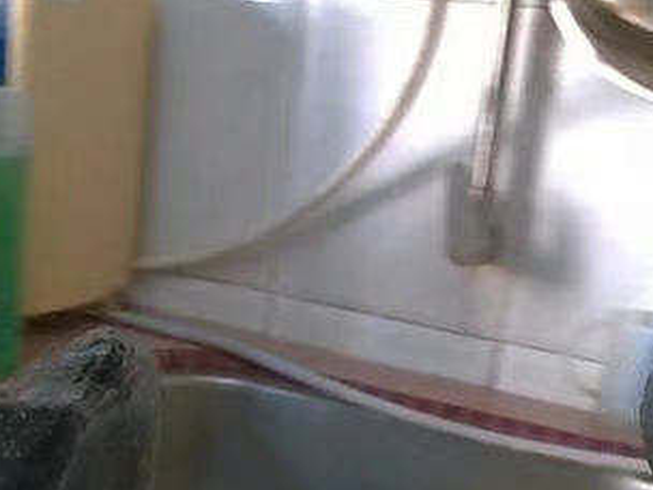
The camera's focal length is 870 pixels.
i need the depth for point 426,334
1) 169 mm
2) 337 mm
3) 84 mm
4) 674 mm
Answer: 4
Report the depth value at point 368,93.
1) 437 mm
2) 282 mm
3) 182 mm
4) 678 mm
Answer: 4
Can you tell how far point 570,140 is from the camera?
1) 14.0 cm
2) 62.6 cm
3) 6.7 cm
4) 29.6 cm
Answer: 2
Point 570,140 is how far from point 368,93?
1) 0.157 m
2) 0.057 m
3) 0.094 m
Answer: 1
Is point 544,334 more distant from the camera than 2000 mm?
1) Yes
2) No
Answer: 2
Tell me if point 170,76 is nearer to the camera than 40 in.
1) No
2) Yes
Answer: 2
